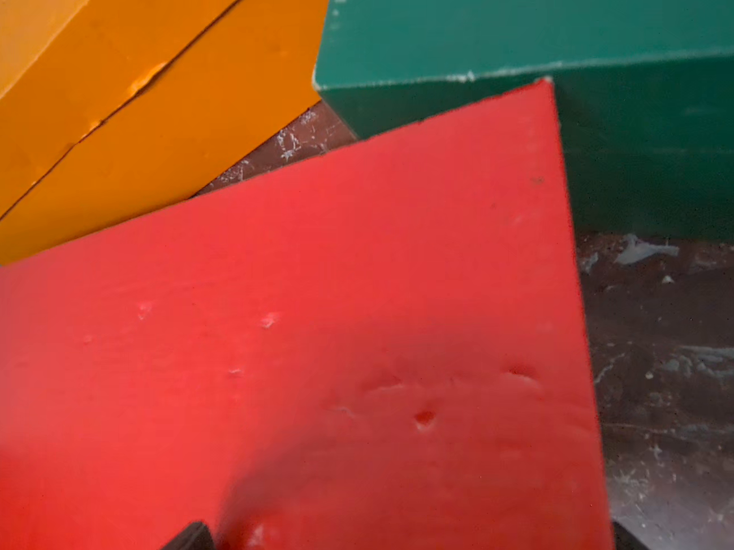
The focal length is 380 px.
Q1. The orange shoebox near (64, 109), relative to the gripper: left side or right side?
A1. Left

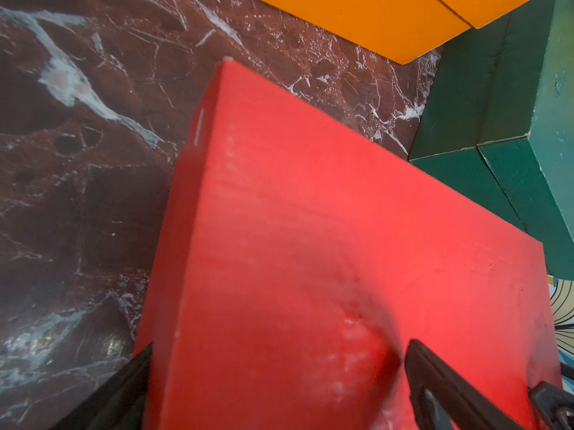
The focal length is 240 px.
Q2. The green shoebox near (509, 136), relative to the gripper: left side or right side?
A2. Right

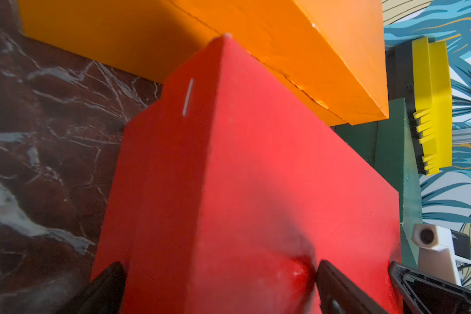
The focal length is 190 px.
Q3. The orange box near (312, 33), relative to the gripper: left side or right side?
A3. Right

